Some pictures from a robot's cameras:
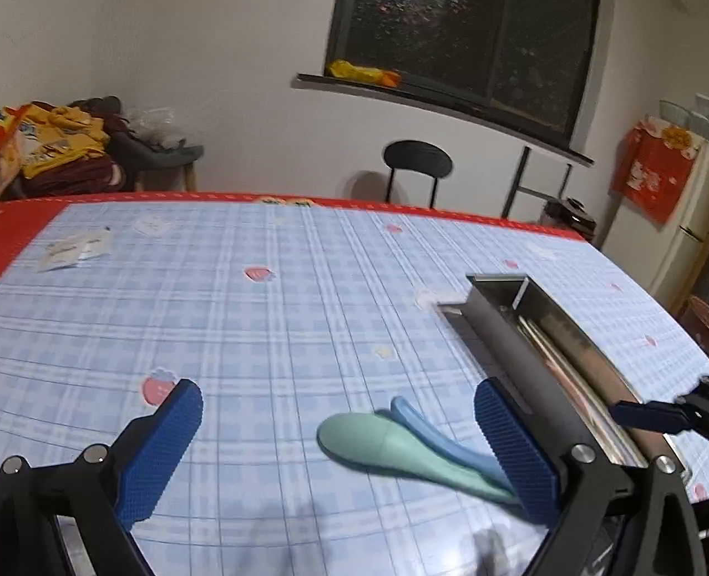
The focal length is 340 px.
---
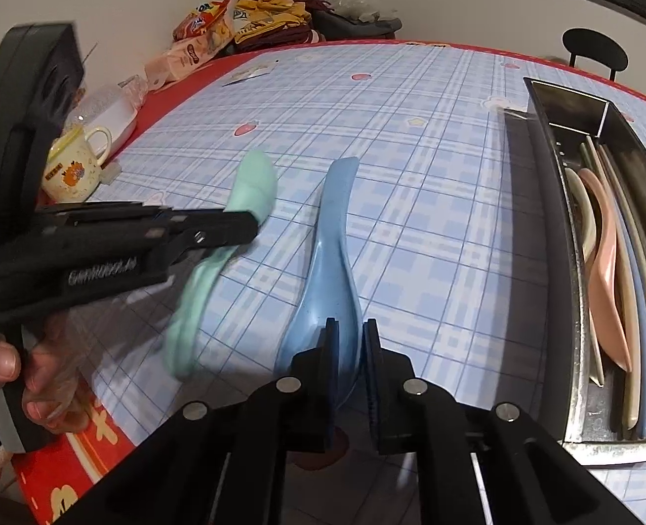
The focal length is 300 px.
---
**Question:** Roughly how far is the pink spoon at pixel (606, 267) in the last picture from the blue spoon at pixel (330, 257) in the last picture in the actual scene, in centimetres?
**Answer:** 14.3 cm

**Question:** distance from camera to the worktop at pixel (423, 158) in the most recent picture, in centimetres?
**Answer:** 20.2 cm

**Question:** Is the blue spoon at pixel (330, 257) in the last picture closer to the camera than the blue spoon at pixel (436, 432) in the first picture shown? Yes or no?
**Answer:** Yes

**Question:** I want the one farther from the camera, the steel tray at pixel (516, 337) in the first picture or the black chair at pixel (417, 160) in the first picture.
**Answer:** The black chair

